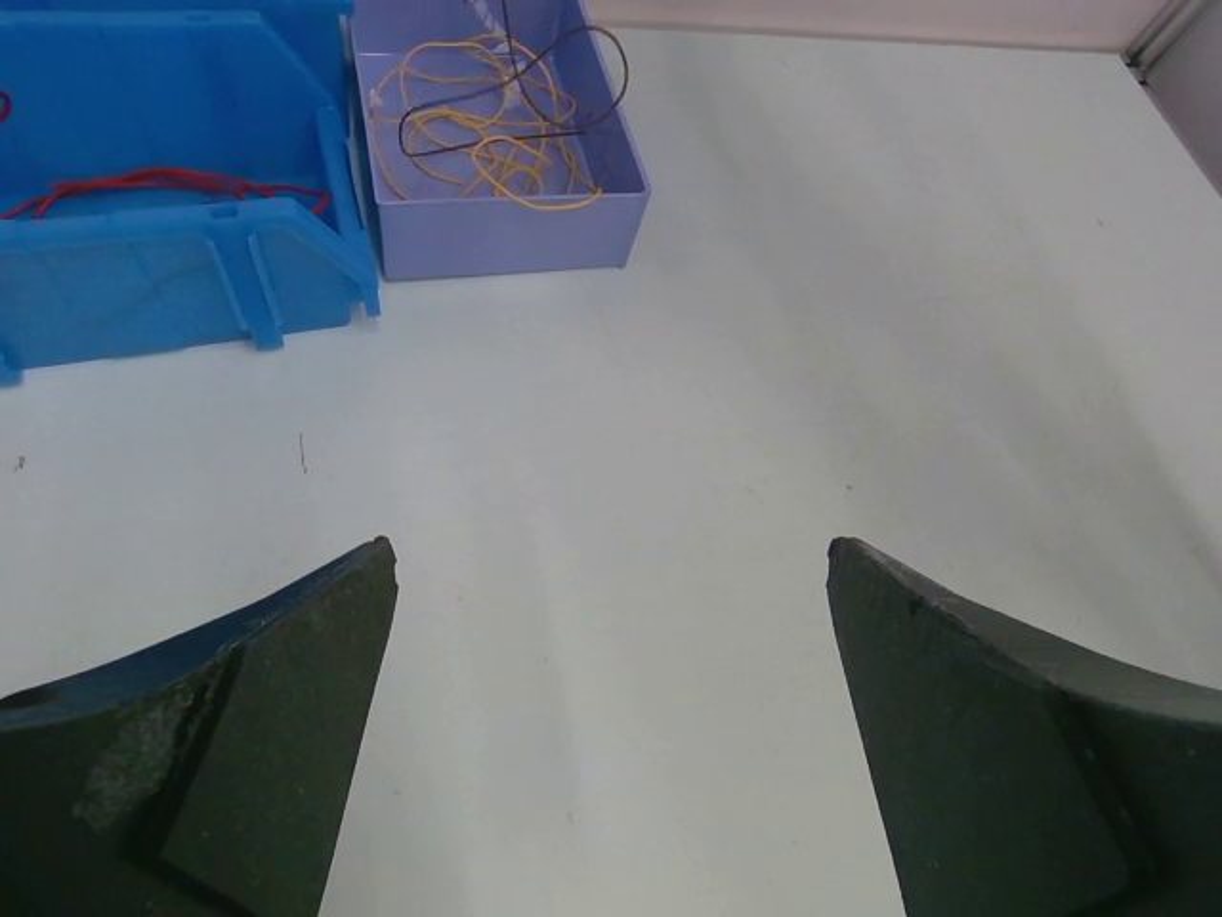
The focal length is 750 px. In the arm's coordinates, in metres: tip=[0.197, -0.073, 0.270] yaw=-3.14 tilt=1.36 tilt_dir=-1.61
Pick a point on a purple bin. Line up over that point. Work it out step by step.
Purple bin: pixel (434, 230)
Going straight down, the gripper lands at: (516, 729)
Error right in the image ≈ -0.070 m
Error up in the image ≈ 0.277 m
Image right, in the arm's axes = (cos(yaw), sin(yaw)) = (cos(-3.14), sin(-3.14)) = (-1.000, -0.002)
Image up, in the arm's axes = (-sin(yaw), cos(yaw)) = (0.002, -1.000)
Move = error right × image right + error up × image up = -0.070 × (-1.000, -0.002) + 0.277 × (0.002, -1.000) = (0.071, -0.277) m
New position = tip + move = (0.197, -0.073) + (0.071, -0.277) = (0.268, -0.350) m
Length of the move = √(0.071² + (-0.277)²) = 0.286 m
Lined up before the move (within 0.02 m)? 0.286 ≥ 0.02, so no
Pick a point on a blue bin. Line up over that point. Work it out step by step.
Blue bin: pixel (125, 272)
Going straight down, the gripper lands at: (516, 729)
Error right in the image ≈ -0.208 m
Error up in the image ≈ 0.195 m
Image right, in the arm's axes = (cos(yaw), sin(yaw)) = (cos(-3.14), sin(-3.14)) = (-1.000, -0.002)
Image up, in the arm's axes = (-sin(yaw), cos(yaw)) = (0.002, -1.000)
Move = error right × image right + error up × image up = -0.208 × (-1.000, -0.002) + 0.195 × (0.002, -1.000) = (0.208, -0.195) m
New position = tip + move = (0.197, -0.073) + (0.208, -0.195) = (0.405, -0.268) m
Length of the move = √(0.208² + (-0.195)²) = 0.285 m
Lined up before the move (within 0.02 m)? 0.285 ≥ 0.02, so no
